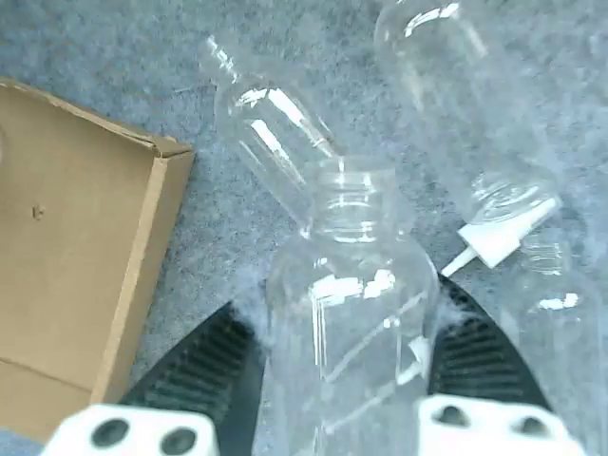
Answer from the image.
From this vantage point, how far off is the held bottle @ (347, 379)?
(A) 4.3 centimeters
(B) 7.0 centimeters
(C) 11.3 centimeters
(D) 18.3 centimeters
C
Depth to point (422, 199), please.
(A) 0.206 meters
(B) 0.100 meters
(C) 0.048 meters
A
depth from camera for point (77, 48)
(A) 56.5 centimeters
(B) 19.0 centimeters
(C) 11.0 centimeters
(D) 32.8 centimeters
B
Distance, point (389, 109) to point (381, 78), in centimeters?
1.4 centimeters.
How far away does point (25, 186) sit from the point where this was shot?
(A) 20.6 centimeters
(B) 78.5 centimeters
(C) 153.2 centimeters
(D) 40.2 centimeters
A
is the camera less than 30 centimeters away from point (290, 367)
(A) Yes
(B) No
A
